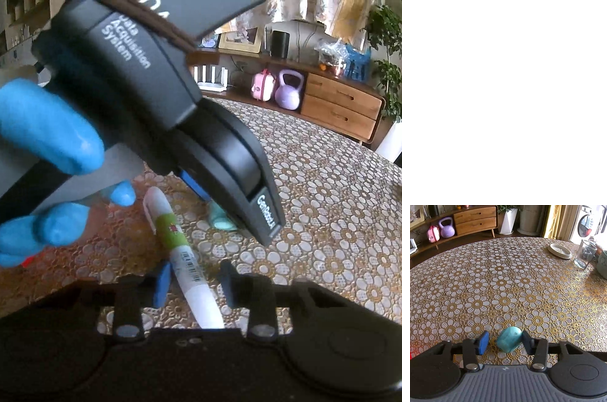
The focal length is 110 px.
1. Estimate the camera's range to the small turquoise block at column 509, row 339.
0.14 m.
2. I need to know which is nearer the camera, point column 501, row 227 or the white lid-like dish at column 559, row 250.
The white lid-like dish at column 559, row 250.
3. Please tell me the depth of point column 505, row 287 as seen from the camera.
0.22 m.
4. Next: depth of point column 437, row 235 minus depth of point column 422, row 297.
0.76 m.
